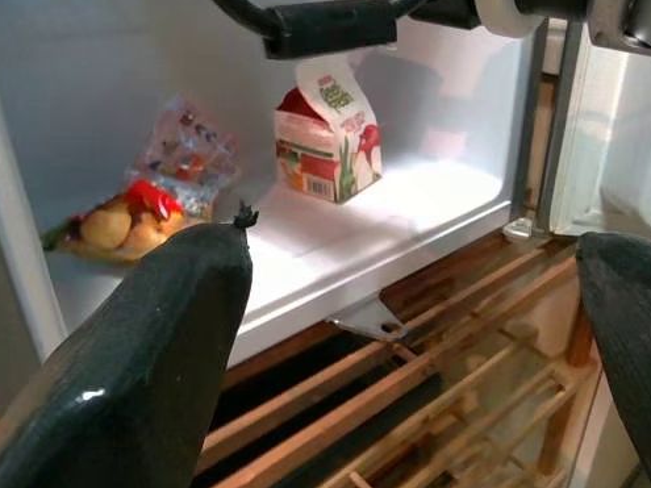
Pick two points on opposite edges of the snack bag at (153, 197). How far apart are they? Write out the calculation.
Actual span: about 12.1 cm
Edges: (97, 257), (217, 131)
Apparent span = sqrt((217 - 97)^2 + (257 - 131)^2) = 174 px
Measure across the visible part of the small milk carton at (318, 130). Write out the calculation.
Actual span: about 8.6 cm
Edges: (275, 134), (376, 125)
Apparent span = sqrt((376 - 275)^2 + (134 - 125)^2) = 101 px
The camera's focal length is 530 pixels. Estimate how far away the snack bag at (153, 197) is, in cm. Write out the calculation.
Distance = focal length * actual span / apparent span = 530 * 12.1 / 174 = 36.9 cm
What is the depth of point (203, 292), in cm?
7.3
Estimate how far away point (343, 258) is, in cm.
36.3
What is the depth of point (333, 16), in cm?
12.6
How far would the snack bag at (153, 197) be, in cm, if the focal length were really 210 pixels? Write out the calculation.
Distance = focal length * actual span / apparent span = 210 * 12.1 / 174 = 14.6 cm
